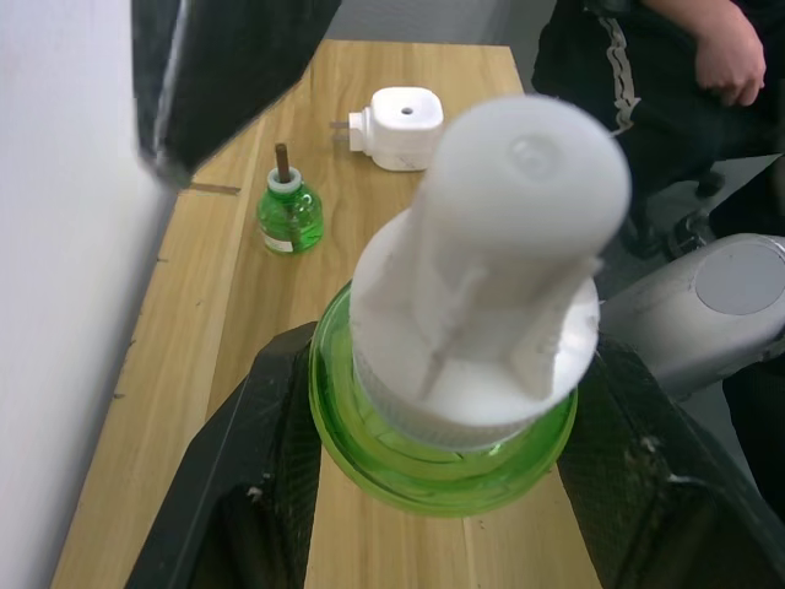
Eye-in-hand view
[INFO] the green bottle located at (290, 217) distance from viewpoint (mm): 307
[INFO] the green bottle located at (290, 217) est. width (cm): 3.8
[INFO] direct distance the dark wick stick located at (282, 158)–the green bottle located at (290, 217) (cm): 3.8
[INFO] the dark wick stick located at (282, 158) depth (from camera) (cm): 28.6
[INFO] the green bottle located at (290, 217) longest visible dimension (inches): 2.2
